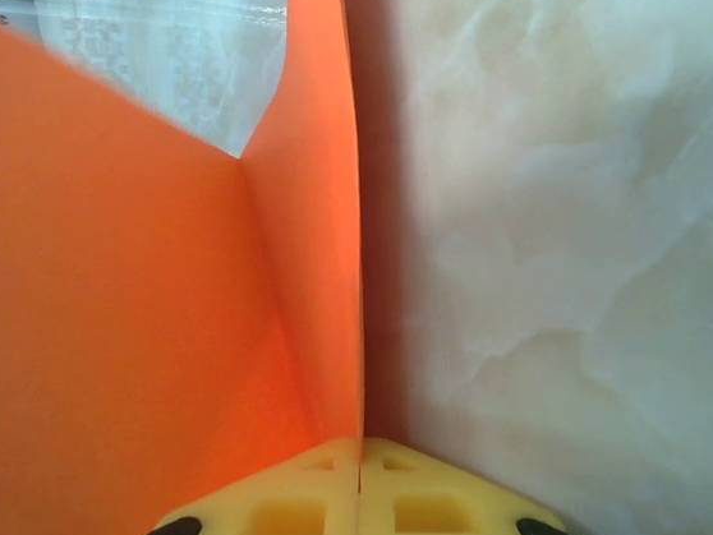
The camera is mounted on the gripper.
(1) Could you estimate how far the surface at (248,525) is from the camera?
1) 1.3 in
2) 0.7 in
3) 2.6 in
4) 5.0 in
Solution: 3
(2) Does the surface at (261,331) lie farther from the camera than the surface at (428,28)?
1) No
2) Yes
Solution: 2
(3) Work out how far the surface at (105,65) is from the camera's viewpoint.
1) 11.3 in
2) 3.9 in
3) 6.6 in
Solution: 1
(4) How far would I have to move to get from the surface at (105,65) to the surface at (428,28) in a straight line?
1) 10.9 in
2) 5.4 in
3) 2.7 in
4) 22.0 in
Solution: 1
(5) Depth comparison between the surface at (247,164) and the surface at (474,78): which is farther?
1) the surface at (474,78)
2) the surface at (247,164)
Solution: 2
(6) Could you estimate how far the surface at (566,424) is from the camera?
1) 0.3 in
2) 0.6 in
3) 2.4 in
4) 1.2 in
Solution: 3
